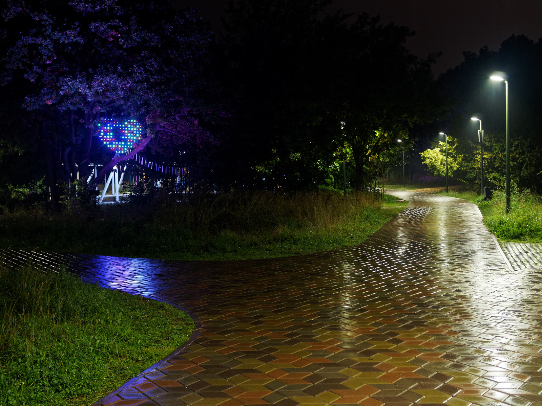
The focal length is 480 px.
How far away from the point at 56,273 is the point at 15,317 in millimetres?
2239

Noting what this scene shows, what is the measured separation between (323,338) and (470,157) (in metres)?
47.0

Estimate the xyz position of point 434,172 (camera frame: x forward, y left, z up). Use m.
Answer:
(64.19, -21.69, 4.02)

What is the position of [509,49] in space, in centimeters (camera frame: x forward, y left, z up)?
(5894, -2904, 1876)

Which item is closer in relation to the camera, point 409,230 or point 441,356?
point 441,356

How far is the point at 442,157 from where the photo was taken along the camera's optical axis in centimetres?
5506

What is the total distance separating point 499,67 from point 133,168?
44048mm

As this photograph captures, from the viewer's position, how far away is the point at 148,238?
1325 centimetres

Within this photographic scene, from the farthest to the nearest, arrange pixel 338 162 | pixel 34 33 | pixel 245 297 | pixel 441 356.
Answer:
pixel 338 162
pixel 34 33
pixel 245 297
pixel 441 356

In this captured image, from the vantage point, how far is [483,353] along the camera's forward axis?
505cm

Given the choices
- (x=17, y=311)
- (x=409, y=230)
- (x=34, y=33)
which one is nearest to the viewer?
(x=17, y=311)

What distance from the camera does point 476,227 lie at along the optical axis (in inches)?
680

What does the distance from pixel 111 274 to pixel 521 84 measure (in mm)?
44519

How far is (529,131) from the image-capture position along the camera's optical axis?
4059 cm

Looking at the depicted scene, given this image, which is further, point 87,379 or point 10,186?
point 10,186

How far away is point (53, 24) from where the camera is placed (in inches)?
797

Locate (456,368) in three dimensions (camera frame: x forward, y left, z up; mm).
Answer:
(4641, -1782, -1594)

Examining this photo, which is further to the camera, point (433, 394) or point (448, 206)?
point (448, 206)

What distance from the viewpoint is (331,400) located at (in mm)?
4027

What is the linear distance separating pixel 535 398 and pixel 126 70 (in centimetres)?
2102

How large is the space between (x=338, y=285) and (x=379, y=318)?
6.98 ft

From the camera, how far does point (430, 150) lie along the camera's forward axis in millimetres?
57500

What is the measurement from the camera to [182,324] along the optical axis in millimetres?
6188
